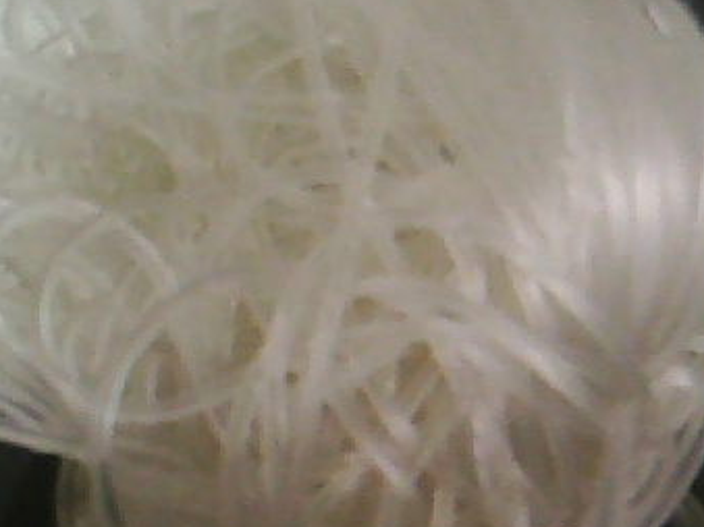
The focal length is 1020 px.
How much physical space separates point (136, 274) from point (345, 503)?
3.0cm

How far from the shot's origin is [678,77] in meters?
0.10

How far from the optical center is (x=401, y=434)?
0.09 metres

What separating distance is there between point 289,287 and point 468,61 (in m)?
0.03

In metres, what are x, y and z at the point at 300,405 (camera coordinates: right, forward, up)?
(-0.005, 0.090, -0.013)

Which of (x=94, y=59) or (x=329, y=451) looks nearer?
(x=329, y=451)

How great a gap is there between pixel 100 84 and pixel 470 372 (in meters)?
0.05

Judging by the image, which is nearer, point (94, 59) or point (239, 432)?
point (239, 432)

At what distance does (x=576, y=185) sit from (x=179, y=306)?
0.04m

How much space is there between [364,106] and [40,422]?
1.70 inches

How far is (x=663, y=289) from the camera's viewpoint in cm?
9.6

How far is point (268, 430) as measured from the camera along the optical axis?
90 mm

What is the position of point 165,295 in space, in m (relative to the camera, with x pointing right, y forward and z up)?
(-0.018, 0.098, -0.003)

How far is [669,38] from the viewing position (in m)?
0.11

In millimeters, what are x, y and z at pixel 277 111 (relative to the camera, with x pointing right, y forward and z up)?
(-8, 103, 15)

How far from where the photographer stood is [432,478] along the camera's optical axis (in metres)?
0.09

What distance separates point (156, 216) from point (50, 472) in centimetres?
2.6

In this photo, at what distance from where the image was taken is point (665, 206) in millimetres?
98

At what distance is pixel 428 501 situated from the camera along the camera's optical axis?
0.09m

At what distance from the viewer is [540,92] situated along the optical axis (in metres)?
0.10

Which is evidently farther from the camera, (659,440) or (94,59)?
(94,59)
